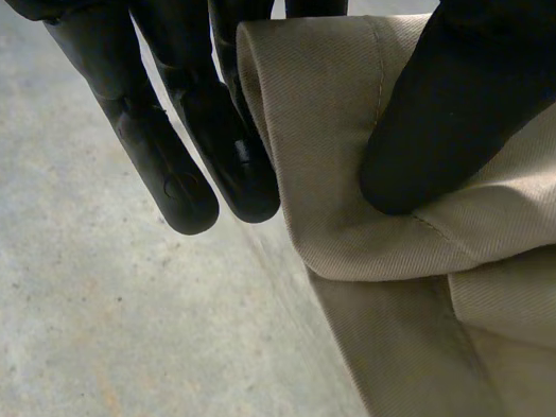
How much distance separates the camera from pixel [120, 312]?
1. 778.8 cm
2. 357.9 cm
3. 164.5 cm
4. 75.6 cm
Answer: 4
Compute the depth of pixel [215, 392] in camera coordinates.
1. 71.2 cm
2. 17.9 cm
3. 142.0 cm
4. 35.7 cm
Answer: 1
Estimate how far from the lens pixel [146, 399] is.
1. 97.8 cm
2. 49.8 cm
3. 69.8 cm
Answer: 3
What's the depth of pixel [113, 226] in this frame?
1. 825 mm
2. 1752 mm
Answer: 1
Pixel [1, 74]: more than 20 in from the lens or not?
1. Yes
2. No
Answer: 1
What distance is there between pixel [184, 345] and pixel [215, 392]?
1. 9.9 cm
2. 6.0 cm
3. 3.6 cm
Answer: 1
